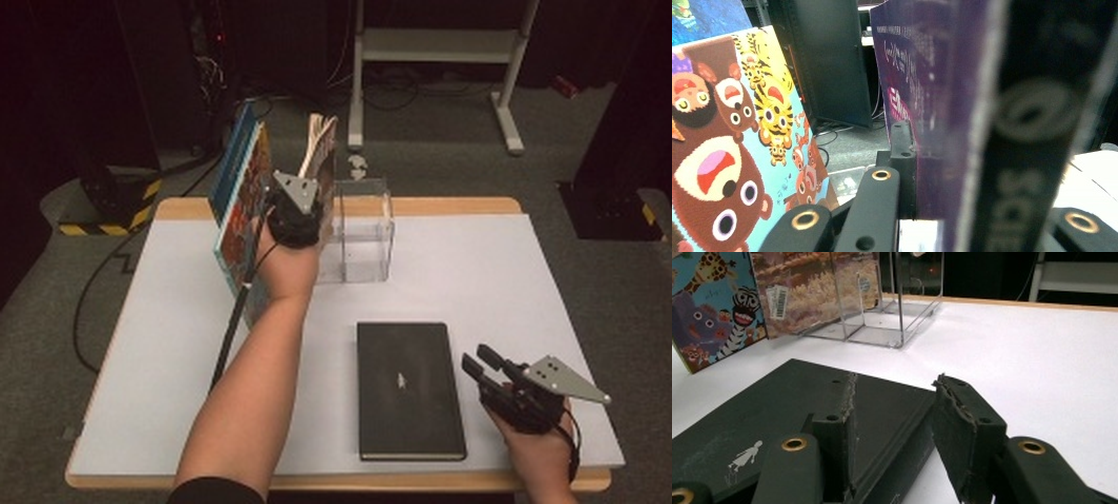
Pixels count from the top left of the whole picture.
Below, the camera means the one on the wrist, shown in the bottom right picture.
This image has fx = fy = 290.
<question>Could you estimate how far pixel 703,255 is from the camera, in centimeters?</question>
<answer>32.8 centimeters</answer>
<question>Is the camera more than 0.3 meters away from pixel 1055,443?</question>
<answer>nope</answer>
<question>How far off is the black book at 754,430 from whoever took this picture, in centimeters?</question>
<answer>18.9 centimeters</answer>
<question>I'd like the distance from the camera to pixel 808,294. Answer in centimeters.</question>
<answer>38.0 centimeters</answer>
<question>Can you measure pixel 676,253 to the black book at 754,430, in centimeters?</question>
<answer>22.6 centimeters</answer>
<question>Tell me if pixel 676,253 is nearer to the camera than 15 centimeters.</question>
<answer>nope</answer>
